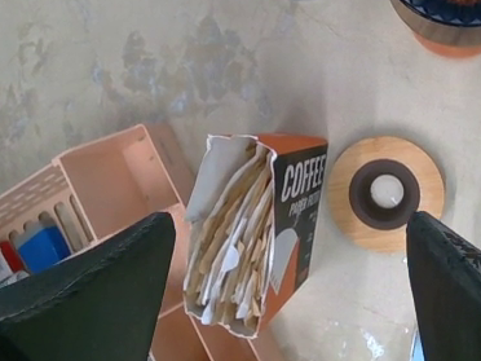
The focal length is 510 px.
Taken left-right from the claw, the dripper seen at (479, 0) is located 10 cm to the right.
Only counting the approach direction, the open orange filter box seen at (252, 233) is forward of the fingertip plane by 11 cm.
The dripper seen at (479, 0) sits 27 cm from the camera.
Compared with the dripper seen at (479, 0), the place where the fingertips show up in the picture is lower.
